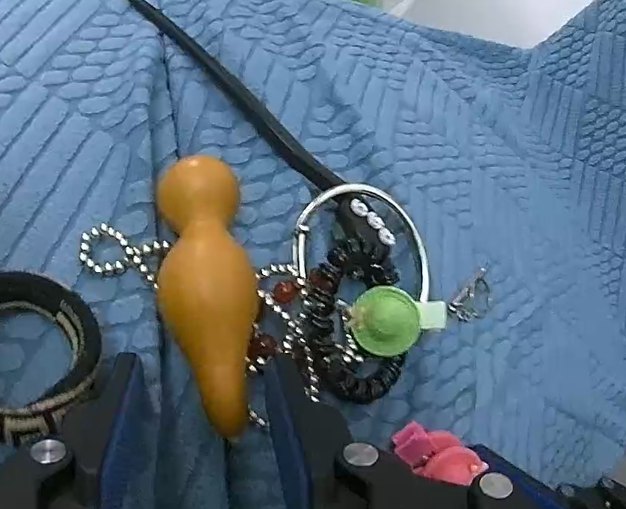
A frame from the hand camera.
By what amount is the surface at (304, 109) deeper than the surface at (22, 292)? (Unit: centimeters) Tell me briefly.
Estimated 9.8 cm.
I need to know: is the surface at (450, 459) nearer the camera than the surface at (203, 443) is?
No.
How far would I have to move to get from the surface at (421, 27) to the surface at (95, 438) in a straight line? (Unit: centimeters) Tell me briefly.
That's roughly 35.4 cm.
The surface at (22, 292) from the surface at (450, 459), distance? (Unit: centimeters) Tell me briefly.
That's roughly 14.9 cm.
Need to know the nearer one: the surface at (95, 438) or the surface at (61, 342). Tell me briefly.
The surface at (95, 438) is closer to the camera.
How far from the surface at (203, 443) is the surface at (61, 342)? (Unit: centimeters) Tell me briefly.
Around 5.2 cm.
